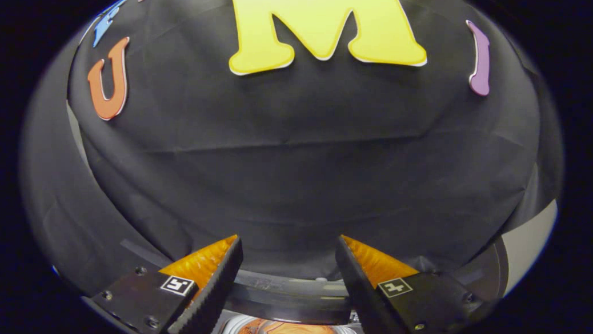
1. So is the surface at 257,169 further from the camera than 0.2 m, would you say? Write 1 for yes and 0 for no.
1
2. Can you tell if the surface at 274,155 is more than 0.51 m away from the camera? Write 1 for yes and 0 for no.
0
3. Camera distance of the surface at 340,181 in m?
0.420 m
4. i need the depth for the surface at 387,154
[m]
0.363 m
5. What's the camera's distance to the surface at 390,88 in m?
0.281 m
